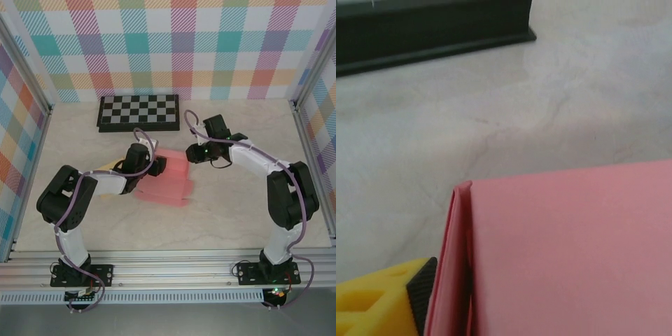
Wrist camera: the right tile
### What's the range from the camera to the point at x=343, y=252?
14.2 cm

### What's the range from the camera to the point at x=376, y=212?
15.3 cm

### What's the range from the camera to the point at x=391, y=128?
18.1 cm

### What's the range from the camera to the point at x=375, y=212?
15.3 cm

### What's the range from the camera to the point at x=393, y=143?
17.6 cm

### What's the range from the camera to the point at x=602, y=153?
18.2 cm

